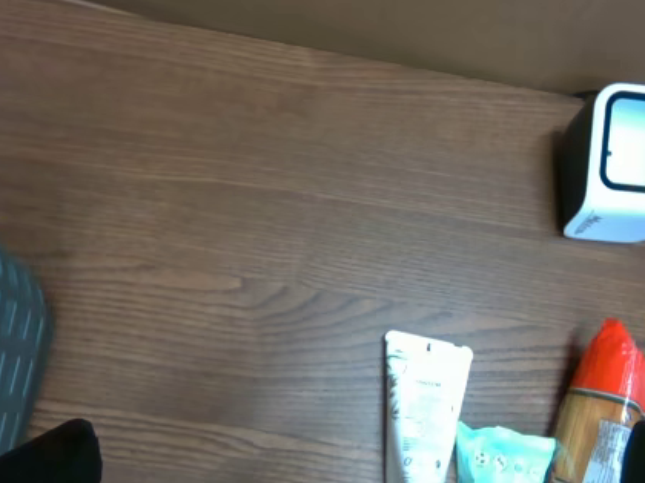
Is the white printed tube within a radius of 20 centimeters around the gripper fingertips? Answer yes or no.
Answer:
no
